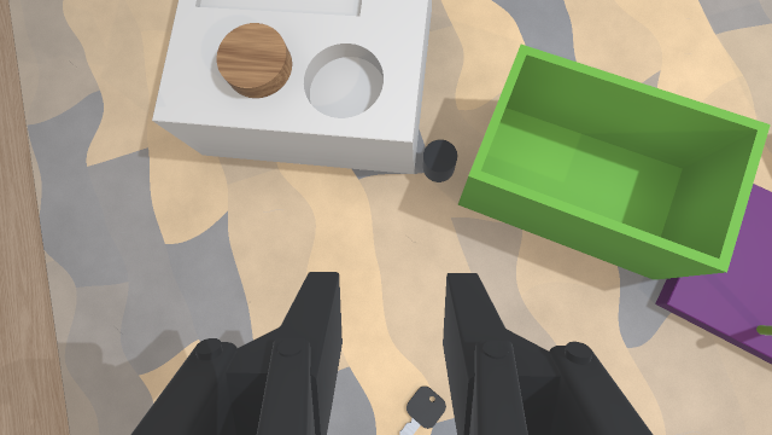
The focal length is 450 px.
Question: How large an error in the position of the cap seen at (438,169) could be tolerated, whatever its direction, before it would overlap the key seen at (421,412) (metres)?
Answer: About 0.143 m.

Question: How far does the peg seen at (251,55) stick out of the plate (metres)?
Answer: About 0.014 m.

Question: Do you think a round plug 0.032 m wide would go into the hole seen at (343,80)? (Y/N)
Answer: Y.

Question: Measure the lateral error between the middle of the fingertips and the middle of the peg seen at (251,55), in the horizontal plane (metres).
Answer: About 0.176 m.

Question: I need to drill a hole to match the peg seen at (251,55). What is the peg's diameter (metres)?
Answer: About 0.043 m.

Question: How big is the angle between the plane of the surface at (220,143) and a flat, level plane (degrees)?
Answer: About 90°.

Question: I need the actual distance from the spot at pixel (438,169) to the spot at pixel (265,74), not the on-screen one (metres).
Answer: About 0.126 m.

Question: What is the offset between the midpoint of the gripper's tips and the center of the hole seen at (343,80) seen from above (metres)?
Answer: About 0.143 m.

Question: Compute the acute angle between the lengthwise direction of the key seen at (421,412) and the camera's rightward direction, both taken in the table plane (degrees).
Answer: About 51°.

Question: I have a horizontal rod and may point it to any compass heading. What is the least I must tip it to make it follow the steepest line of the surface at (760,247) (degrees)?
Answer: About 0°.

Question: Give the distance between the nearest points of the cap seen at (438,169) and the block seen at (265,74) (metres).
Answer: About 0.006 m.

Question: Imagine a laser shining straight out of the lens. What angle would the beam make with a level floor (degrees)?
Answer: About 78°.

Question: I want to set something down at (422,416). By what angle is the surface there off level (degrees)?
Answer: About 1°.

